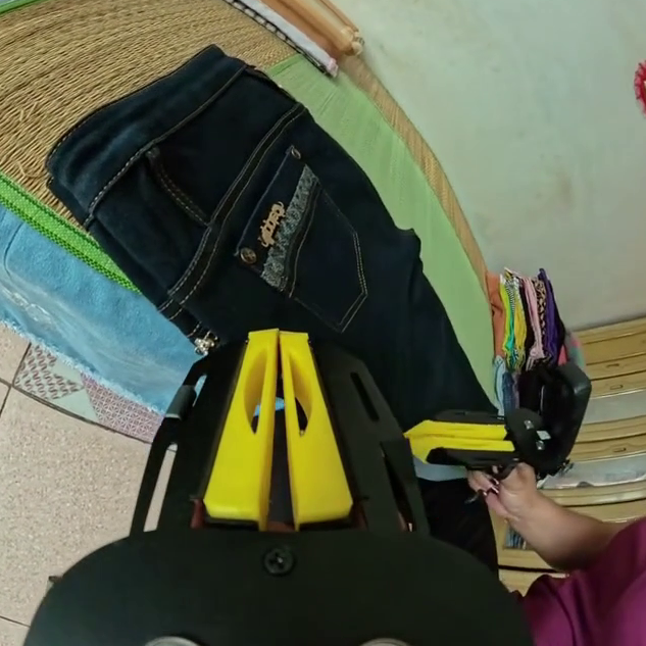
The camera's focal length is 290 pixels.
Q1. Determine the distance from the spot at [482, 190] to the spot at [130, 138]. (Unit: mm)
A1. They're about 1525 millimeters apart.

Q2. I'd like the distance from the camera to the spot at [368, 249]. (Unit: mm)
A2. That's 413 millimeters.

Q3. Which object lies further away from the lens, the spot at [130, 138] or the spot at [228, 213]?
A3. Farther: the spot at [228, 213]

